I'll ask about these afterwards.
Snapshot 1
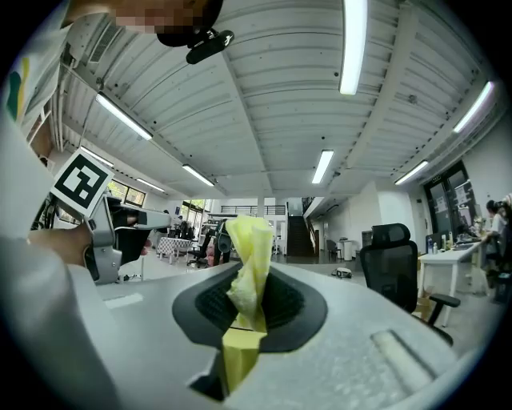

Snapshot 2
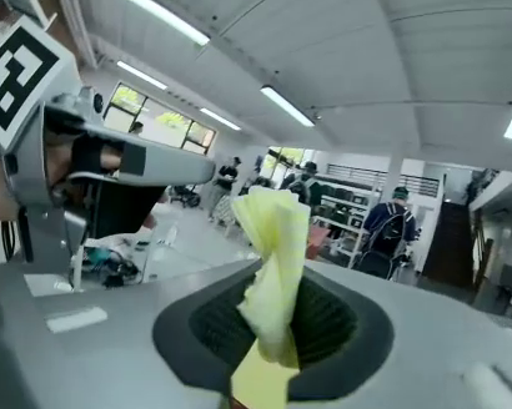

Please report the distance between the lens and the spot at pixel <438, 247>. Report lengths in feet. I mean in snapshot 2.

Roughly 11.5 feet.

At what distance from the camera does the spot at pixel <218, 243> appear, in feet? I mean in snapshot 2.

I'd say 10.6 feet.

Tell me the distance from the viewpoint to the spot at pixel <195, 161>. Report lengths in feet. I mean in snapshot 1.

Estimated at 9.3 feet.

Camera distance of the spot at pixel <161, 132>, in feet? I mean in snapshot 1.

Estimated at 6.0 feet.

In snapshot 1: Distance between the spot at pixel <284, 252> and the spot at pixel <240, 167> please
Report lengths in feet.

Roughly 14.3 feet.

